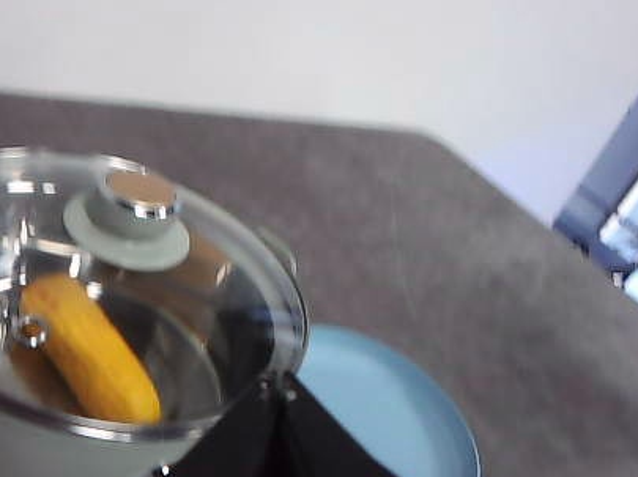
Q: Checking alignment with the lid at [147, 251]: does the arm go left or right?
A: Left
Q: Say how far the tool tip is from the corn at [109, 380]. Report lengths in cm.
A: 30.4 cm
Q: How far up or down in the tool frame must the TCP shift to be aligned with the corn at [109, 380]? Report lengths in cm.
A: Down 14.5 cm
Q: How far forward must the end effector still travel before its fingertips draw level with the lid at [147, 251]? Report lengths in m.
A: 0.233 m
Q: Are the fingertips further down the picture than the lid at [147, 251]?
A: Yes
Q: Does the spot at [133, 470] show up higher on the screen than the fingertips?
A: No
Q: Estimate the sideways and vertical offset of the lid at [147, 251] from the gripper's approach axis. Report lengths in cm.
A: Left 6.7 cm / down 5.8 cm
